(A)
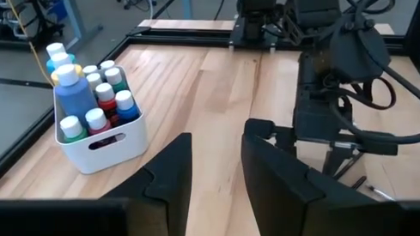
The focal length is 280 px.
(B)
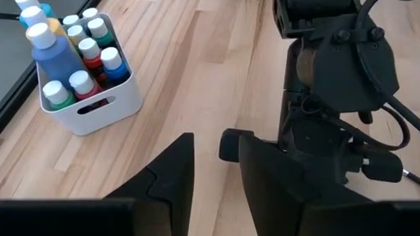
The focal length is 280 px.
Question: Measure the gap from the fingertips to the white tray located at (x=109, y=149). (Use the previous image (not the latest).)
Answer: 36.4cm.

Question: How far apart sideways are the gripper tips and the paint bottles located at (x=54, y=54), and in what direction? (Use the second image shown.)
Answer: That's 19.3cm to the left.

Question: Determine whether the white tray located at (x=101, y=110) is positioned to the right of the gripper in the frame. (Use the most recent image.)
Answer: no

